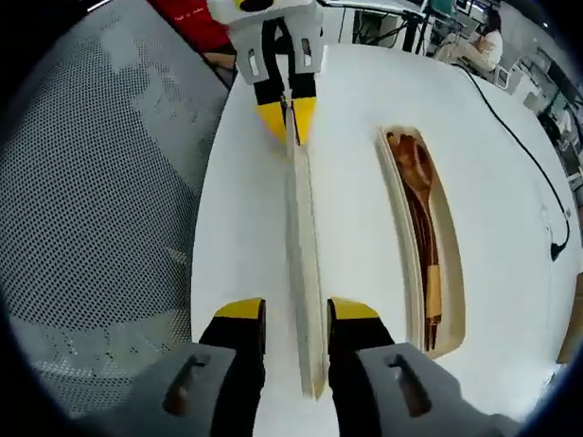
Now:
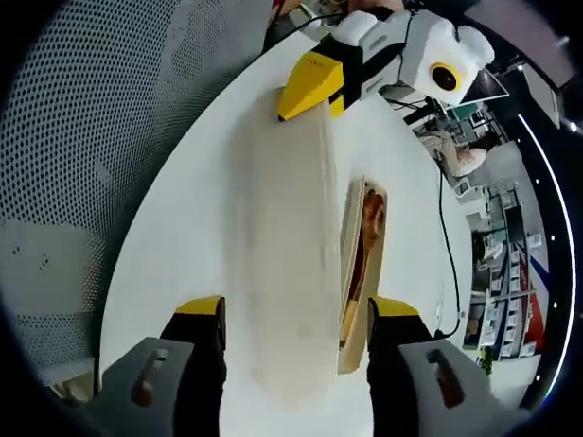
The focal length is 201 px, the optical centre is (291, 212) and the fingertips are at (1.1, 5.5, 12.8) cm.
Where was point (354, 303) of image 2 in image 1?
[435, 268]
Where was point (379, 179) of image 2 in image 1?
[400, 121]
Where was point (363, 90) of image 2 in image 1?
[308, 59]
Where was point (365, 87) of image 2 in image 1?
[305, 56]
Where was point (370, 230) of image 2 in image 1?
[416, 176]
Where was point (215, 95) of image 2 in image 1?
[212, 143]
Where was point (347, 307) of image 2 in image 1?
[427, 278]
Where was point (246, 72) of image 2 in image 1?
[223, 117]
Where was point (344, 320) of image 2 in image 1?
[426, 294]
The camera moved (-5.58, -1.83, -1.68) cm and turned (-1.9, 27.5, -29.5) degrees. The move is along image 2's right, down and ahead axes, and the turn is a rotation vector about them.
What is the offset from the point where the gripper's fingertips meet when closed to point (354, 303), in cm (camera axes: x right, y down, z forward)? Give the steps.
Same point in image 1: (435, 268)
Lens distortion: too large to triangulate
Depth by eye ≈ 19.1 cm
Right of the camera ≈ 6.8 cm
Down from the camera ≈ 9.8 cm
Offset = (right, down, depth) - fingertips = (6.8, 9.8, 19.1) - (1.1, 5.5, 12.8) = (5.7, 4.3, 6.3) cm
Is that point where the fingertips would close? no
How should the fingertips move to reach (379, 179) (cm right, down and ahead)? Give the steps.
Same point in image 1: (400, 121)
Lens distortion: too large to triangulate
Depth by eye ≈ 29.9 cm
Right of the camera ≈ 14.4 cm
Down from the camera ≈ -5.3 cm
Offset = (right, down, depth) - fingertips = (14.4, -5.3, 29.9) - (1.1, 5.5, 12.8) = (13.3, -10.8, 17.1) cm
Is that point where the fingertips would close? no
